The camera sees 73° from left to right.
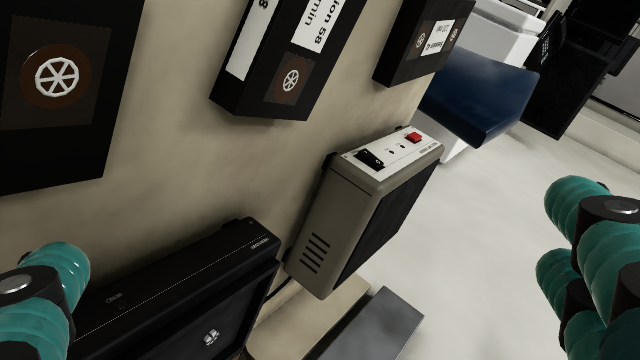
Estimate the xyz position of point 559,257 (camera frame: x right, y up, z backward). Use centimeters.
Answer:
(6.9, -2.2, -12.4)

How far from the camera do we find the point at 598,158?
281.2cm

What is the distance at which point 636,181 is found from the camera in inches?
104.85

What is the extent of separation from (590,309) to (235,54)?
0.244 m

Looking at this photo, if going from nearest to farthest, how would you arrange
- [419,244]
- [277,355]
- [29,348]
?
[29,348] < [277,355] < [419,244]

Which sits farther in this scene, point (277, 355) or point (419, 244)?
point (419, 244)

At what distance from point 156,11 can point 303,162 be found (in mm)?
280

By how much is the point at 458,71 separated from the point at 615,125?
260.2 centimetres

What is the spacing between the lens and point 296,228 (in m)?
0.597

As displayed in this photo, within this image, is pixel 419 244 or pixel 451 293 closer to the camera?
pixel 451 293

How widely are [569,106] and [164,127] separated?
2444 millimetres

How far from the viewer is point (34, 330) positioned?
0.087 meters

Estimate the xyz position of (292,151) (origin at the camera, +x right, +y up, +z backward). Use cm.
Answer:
(-2.9, 3.0, -44.9)

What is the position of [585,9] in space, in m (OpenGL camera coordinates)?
(1.425, 0.915, -2.311)

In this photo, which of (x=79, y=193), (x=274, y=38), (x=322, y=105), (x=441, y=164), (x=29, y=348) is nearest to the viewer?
(x=29, y=348)

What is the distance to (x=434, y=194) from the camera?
1.429 meters

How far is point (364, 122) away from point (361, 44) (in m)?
0.152

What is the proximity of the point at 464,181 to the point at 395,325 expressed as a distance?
3.133 ft

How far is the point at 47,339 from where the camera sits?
0.290 feet

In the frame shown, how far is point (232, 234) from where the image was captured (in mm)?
394

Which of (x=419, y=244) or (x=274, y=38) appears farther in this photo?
(x=419, y=244)

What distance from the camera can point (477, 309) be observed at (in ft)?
3.264

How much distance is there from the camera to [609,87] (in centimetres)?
334.8
